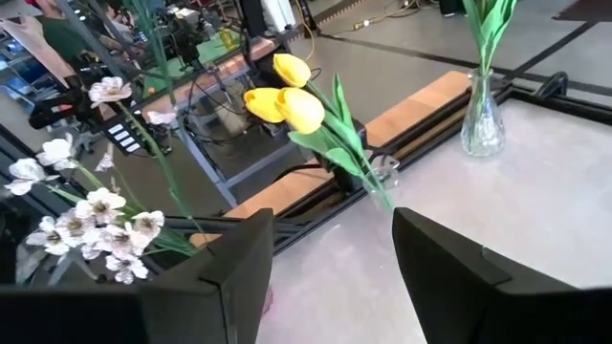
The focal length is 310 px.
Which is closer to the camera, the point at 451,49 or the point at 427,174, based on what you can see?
the point at 427,174

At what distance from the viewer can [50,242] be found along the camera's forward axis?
0.800ft

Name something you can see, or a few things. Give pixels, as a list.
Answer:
- clear narrow glass vase (482, 124)

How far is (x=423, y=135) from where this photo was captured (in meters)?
0.613

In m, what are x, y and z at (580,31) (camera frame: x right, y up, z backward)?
(1.818, 0.909, -2.033)

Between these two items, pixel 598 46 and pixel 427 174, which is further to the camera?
pixel 598 46

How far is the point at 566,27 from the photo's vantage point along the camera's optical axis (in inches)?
83.48

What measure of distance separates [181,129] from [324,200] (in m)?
1.325

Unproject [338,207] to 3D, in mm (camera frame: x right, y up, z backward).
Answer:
(62, -69, -562)

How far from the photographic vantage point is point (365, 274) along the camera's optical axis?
45.8 cm

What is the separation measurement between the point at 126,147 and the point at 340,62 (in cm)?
219.5

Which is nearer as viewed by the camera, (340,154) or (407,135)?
(340,154)

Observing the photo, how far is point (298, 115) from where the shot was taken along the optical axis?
254mm

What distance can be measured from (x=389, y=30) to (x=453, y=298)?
143.00 inches

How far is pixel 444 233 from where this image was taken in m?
0.081

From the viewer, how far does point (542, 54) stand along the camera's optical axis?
6.597 ft

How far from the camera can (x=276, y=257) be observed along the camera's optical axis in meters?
0.548

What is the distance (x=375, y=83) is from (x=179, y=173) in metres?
1.774
